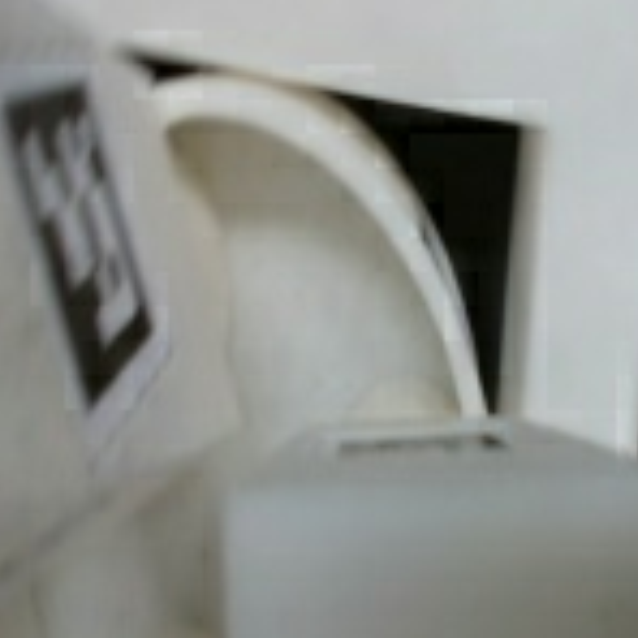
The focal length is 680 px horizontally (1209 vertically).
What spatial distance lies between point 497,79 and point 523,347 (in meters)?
0.027

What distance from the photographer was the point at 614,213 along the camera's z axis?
0.110 m

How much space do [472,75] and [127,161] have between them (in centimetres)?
5.4

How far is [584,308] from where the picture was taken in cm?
11.2

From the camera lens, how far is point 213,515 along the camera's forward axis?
0.147 m

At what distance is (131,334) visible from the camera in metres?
0.096

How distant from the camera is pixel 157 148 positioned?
0.117 meters

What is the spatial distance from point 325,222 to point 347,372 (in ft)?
0.060

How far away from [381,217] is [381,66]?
0.014 m

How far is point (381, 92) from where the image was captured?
0.369ft

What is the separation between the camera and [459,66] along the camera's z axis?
11.0 cm

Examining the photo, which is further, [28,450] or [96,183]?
[96,183]

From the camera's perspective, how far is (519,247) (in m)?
0.127

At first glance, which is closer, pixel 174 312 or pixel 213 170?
pixel 174 312

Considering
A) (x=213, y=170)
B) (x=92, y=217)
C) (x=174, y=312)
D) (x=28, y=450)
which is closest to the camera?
(x=28, y=450)

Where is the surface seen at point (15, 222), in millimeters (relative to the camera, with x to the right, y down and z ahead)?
(-32, -6, 76)

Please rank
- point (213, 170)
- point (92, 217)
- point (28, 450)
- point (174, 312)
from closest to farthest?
point (28, 450), point (92, 217), point (174, 312), point (213, 170)

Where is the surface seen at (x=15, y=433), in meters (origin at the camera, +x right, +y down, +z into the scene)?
(-0.029, 0.006, 0.069)

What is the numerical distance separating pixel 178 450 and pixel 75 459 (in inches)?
1.11

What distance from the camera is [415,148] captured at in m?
0.140

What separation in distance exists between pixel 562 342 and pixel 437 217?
36mm

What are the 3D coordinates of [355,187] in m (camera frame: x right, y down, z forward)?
(0.006, -0.012, 0.115)
